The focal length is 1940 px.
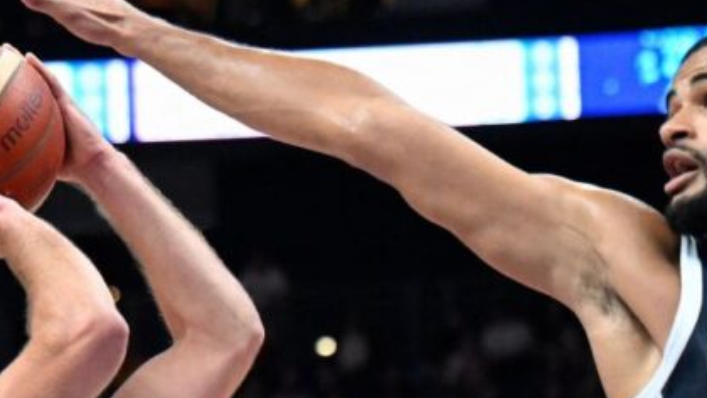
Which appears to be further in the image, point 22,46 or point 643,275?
point 22,46

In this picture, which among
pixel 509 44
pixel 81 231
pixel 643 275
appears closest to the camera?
pixel 643 275

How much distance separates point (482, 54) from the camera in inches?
530

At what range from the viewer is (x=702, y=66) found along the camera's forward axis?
3357mm

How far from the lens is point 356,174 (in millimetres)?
17769

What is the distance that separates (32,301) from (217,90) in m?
0.66

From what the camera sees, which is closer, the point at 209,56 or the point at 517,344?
the point at 209,56

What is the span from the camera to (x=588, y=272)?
3241mm

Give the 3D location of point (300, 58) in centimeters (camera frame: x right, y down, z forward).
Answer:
(-9, -25, 344)

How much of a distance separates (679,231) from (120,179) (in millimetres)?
1474

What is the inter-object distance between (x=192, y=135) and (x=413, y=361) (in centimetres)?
257

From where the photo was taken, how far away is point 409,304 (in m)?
15.1

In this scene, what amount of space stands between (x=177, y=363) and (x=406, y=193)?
120 cm

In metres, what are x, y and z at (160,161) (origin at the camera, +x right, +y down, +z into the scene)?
(-1.39, -0.27, 14.10)

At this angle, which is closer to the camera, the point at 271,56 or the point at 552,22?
the point at 271,56

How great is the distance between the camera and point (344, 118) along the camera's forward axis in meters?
3.31

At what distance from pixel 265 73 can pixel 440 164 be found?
378 millimetres

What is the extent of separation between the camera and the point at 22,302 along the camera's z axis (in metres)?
16.3

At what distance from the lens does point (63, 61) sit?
1384 centimetres

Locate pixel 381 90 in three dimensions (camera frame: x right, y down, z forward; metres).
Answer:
(0.05, -0.19, 3.37)

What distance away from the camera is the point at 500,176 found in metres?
3.23

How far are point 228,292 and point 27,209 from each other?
0.54 metres

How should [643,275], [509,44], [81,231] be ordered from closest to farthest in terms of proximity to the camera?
[643,275] → [509,44] → [81,231]
